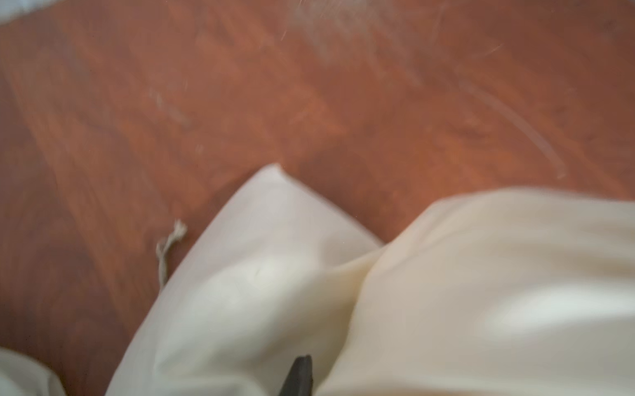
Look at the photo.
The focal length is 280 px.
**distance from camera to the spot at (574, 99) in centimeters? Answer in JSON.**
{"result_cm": 24.5}

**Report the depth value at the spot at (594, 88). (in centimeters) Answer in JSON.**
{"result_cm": 25.0}

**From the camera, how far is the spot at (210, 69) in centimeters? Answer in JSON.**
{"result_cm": 26.2}

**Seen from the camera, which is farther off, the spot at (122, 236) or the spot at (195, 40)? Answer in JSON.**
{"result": "spot at (195, 40)"}

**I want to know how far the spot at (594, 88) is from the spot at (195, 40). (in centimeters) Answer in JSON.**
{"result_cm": 38.1}

